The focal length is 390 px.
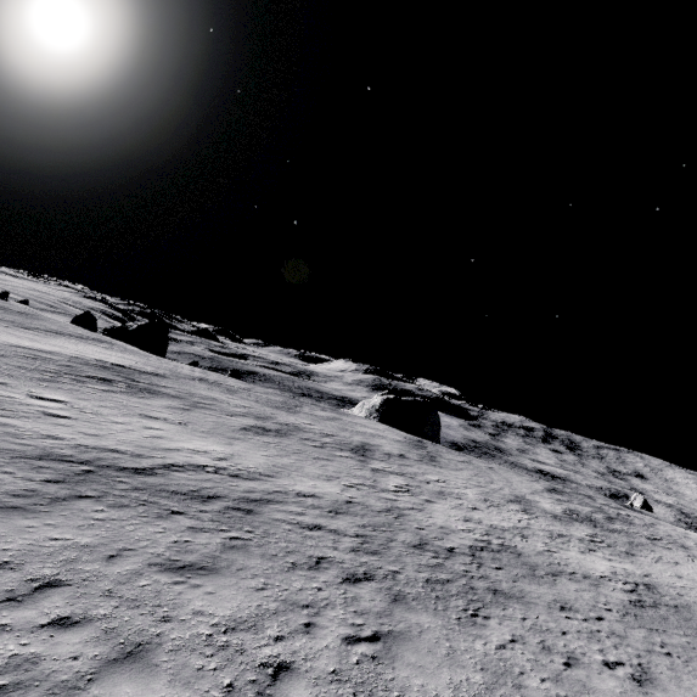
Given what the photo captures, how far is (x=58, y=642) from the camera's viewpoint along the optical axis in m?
5.68

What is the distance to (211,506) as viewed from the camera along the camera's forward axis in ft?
38.9

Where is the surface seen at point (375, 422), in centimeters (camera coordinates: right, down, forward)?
(366, 1011, 5216)

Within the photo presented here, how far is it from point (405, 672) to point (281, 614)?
2.47 metres

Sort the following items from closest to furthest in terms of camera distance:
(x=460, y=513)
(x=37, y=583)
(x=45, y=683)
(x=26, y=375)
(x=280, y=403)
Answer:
(x=45, y=683) → (x=37, y=583) → (x=460, y=513) → (x=26, y=375) → (x=280, y=403)

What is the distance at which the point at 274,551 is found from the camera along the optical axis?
33.2 feet

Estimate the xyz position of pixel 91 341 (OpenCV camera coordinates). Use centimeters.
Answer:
(-3177, -73, 4922)

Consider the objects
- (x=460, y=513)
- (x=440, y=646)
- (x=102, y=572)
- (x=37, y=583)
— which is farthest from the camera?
(x=460, y=513)

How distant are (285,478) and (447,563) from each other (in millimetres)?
7432

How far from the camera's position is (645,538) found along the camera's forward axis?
986 inches

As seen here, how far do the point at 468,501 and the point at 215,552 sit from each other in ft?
56.4

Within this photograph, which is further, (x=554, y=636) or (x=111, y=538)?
(x=554, y=636)

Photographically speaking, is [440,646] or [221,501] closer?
[440,646]

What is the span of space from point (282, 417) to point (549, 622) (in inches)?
1038

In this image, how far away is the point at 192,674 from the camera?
5759mm

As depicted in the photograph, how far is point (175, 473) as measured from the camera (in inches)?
542

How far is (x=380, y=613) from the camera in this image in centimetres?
865

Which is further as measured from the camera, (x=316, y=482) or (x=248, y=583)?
(x=316, y=482)

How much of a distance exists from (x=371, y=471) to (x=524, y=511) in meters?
9.87

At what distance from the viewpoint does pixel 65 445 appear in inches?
532

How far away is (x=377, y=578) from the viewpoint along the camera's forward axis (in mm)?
10247

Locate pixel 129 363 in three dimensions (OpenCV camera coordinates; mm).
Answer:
(-22182, 1625, 40250)

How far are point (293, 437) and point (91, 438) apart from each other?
13.9m
